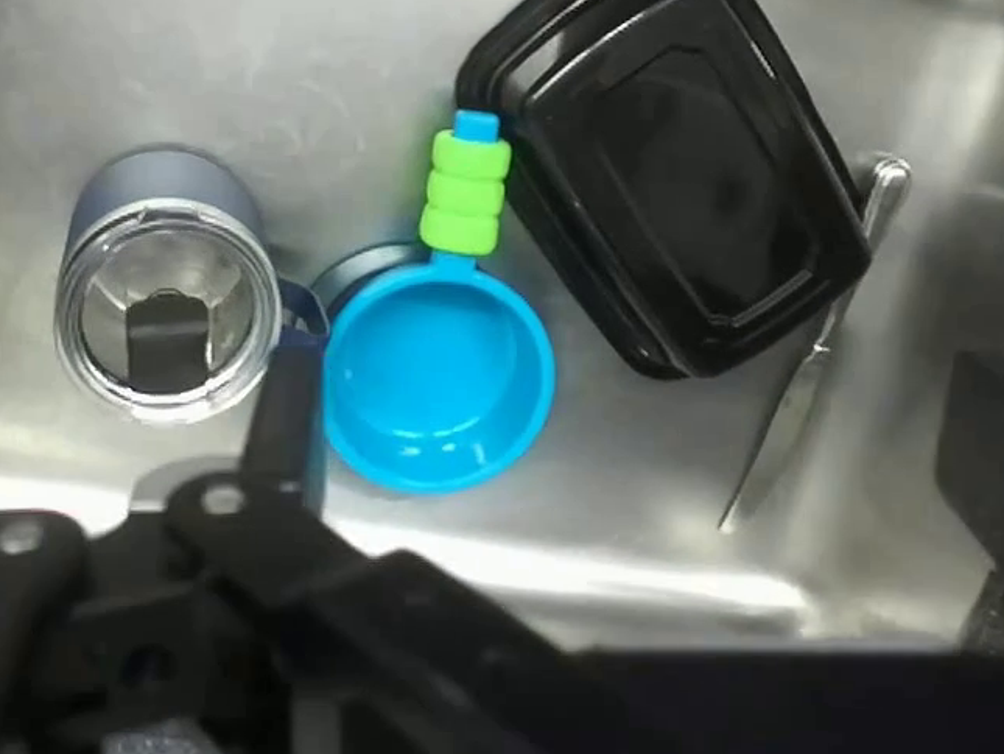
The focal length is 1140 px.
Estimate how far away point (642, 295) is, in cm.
54.6
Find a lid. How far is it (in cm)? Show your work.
Location: (170, 307)
Endpoints: (59, 309), (282, 309)
Size in pixels = 282 - 59 = 223 px
Physical size ≈ 8.5 cm
Distance = focal length * physical size / size in pixels = 1140 * 8.5 / 223 = 43.5 cm
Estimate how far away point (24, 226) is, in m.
0.53
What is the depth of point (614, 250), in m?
0.54
